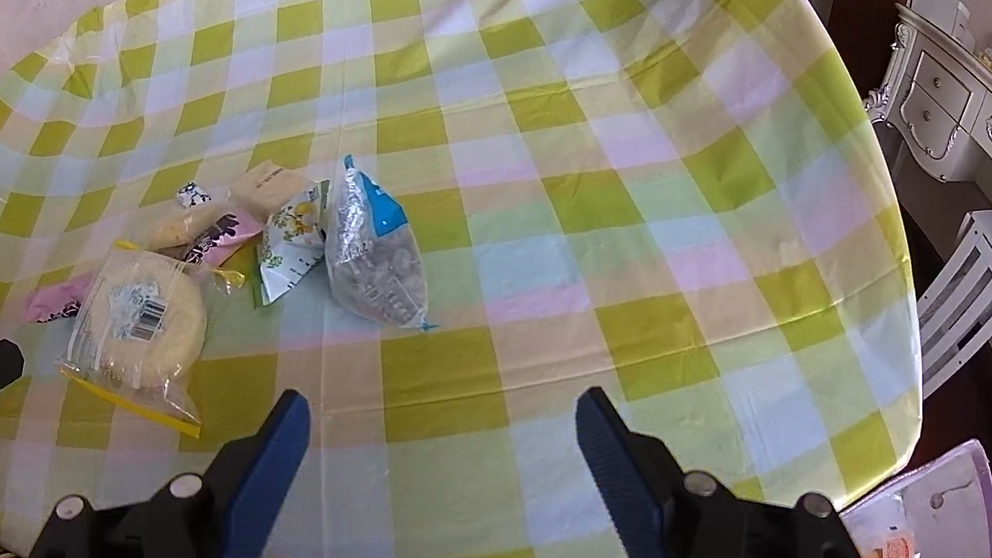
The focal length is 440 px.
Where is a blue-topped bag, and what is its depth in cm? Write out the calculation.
Location: (372, 249)
Opposite edges: (360, 170), (384, 322)
Size in the image = sqrt((384 - 360)**2 + (322 - 170)**2) = 154 px
Physical size ~ 6.8 cm
Depth = focal length * physical size / size in the image = 440 * 6.8 / 154 = 19.4 cm
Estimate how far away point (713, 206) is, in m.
0.261
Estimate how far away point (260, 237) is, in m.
0.277
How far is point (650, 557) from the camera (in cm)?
6.3
